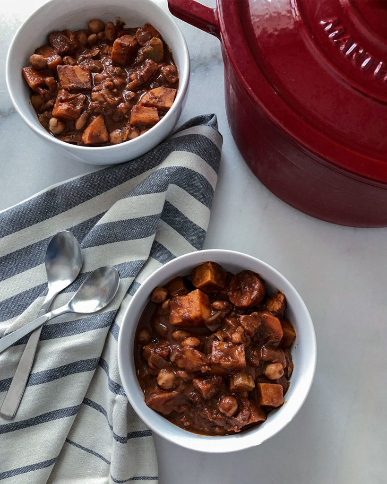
Relative to the camera, the bowl rim near <194, 437> sits at a depth of 580 mm.
The white ceramic bowl near <298, 354> has a depth from the camera of 590 mm.
The sweet potato cube near <190, 309> appears at a camera distance of 578 mm.
For the point at <298, 67> versus the point at <98, 57>, closer to the camera is the point at <298, 67>.
When the spoon bowl near <96, 290> and the point at <340, 139> are compared by distance to the camera, the closer is the point at <340, 139>.
